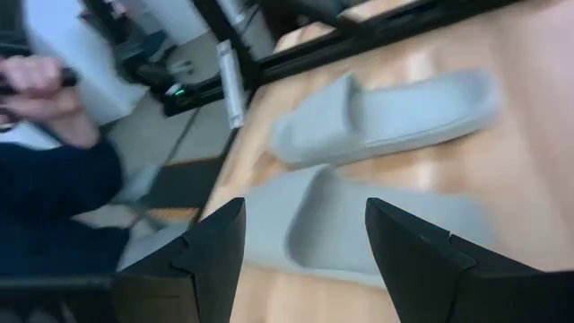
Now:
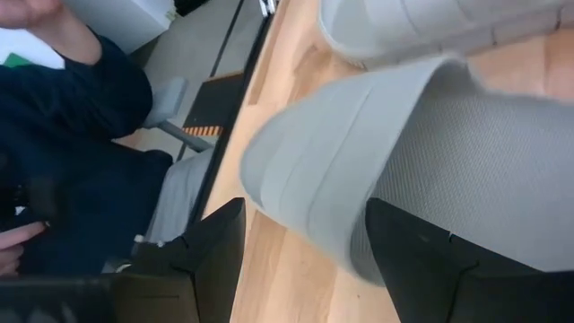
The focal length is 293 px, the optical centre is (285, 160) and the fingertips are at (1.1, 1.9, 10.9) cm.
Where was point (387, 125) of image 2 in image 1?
[297, 196]
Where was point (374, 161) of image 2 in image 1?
[289, 214]
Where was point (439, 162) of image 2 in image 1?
[325, 221]
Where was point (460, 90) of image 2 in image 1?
[331, 181]
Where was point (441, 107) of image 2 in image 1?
[322, 190]
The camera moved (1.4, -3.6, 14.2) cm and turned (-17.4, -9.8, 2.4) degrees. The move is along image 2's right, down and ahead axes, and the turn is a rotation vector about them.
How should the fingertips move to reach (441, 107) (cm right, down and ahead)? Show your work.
In image 1: (322, 190)
Lens distortion: too large to triangulate
Estimated depth: about 13.1 cm
Right of the camera = (x - centre x) * depth / focal length = (441 - 285) * 13.1 / 293 = 7.0 cm
Down from the camera = (y - centre y) * depth / focal length = (107 - 160) * 13.1 / 293 = -2.4 cm
Offset = (right, down, depth) - fingertips = (7.0, -2.4, 13.1) - (1.1, 1.9, 10.9) = (5.9, -4.3, 2.2) cm
Is that point where the fingertips would close? no
